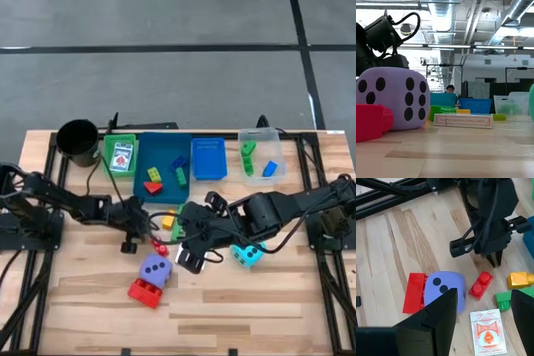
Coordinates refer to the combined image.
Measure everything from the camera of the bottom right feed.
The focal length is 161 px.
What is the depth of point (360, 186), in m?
0.54
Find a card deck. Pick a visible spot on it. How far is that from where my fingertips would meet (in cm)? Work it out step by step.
Where the fingertips would meet: at (484, 295), depth ≈ 10.9 cm
Card deck: at (487, 331), depth ≈ 34.5 cm
Forward = object depth − fingertip depth = 34.5 − 10.9 = 23.6 cm
Right of the fingertips ≈ 2.8 cm
Down from the fingertips ≈ 11.9 cm
Straight-line distance = √(forward² + right² + down²) = √(23.6² + 2.8² + 11.9²) = 26.6 cm
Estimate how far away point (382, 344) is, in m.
0.04
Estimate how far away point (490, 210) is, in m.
0.24
